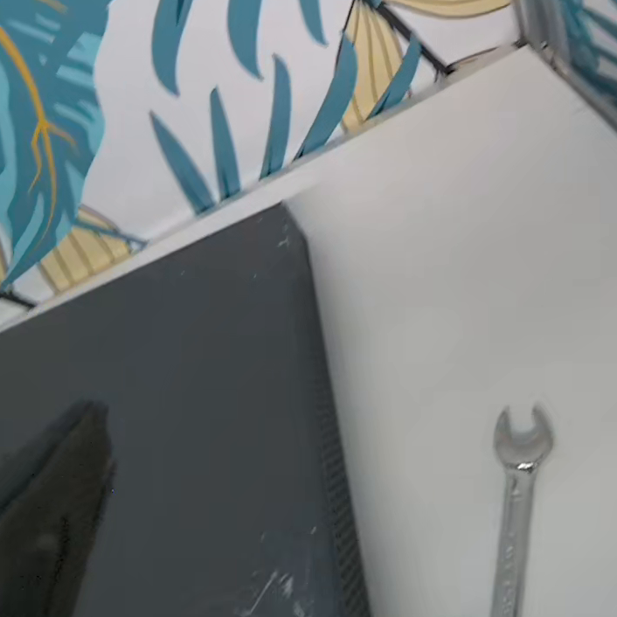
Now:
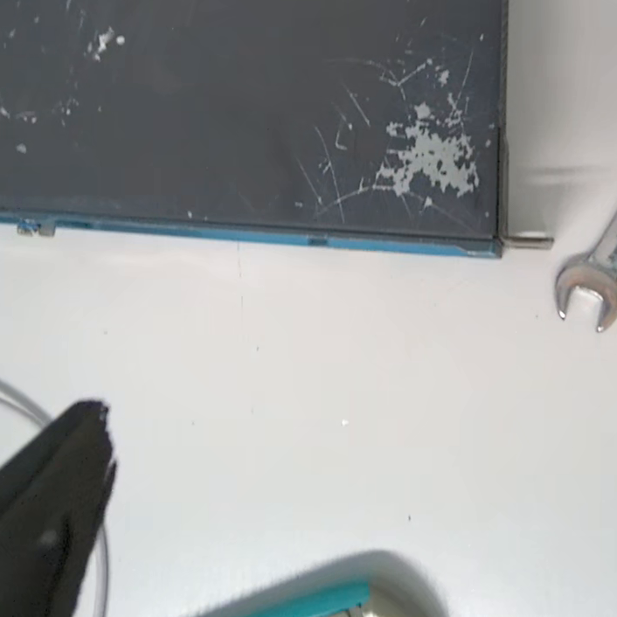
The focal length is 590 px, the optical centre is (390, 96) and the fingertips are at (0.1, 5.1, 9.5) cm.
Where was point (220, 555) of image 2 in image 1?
out of view
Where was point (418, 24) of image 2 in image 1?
[260, 540]
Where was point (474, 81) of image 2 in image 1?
[314, 579]
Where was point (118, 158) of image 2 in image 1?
out of view
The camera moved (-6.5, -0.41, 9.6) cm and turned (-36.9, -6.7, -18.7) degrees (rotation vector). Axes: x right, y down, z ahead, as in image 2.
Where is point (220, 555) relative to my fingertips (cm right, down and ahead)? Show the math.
Match in image 1: out of view, so can't triangulate
Depth ≈ 25.5 cm
Right of the camera ≈ -7.4 cm
Down from the camera ≈ 18.6 cm
From the fingertips = (right, down, depth) - fingertips = (-7.4, 18.6, 25.5) - (0.1, 5.1, 9.5) = (-7.5, 13.5, 16.0) cm
Between the fingers? no
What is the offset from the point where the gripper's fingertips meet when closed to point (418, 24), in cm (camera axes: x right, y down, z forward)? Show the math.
Match in image 1: (260, 540)
Lens distortion: small
Without the rotation = (260, 540) rotated by (36.9, 6.7, 18.7) degrees = (297, 59)
Disparity in x = 297 - 418 = -121 px
Pixels from centre = 297 - 390 = -93 px
Depth = (focal length × move right - pixels from centre × move ahead) / disparity = (590 × (-6.5) - (-93) × 9.6) / (-121) = (-3835 - (-892.8)) / (-121) = -2942.2 / (-121) = 24.3 cm
Right of the camera ≈ 1.1 cm
Down from the camera ≈ -2.8 cm
From the fingertips = (right, down, depth) - fingertips = (1.1, -2.8, 24.3) - (0.1, 5.1, 9.5) = (1.0, -7.9, 14.8) cm
Between the fingers? no
